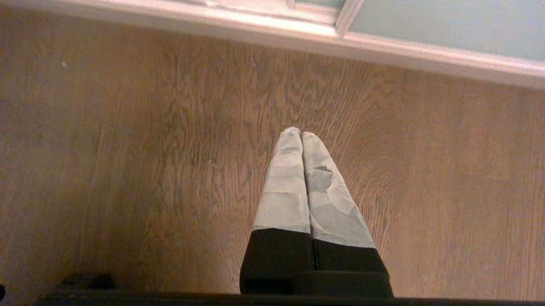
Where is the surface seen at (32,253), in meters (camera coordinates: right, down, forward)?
(-0.498, 0.207, 0.564)

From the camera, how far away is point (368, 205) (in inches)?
23.13

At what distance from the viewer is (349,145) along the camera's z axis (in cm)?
58.9

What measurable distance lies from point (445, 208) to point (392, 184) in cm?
13.2

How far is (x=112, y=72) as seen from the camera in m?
0.579

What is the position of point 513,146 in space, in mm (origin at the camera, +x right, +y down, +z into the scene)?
(540, -16, 606)

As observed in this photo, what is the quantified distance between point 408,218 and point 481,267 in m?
0.201

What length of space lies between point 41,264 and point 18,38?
0.478m

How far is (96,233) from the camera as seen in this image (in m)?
0.568

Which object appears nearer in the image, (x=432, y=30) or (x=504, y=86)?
(x=432, y=30)

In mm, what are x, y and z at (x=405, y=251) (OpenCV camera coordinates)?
(287, 213, 590)

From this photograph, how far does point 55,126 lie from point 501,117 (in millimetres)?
969

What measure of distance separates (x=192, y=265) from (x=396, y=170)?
0.479m

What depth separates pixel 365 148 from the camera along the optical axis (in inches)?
23.23

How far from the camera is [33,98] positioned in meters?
0.573

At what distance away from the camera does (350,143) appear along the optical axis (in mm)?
589

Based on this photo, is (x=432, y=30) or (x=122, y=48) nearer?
(x=432, y=30)

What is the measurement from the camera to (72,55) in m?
0.578

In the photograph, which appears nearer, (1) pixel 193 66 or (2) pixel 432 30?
(2) pixel 432 30

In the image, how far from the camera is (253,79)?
0.587 metres

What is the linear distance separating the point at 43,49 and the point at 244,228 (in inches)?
22.43
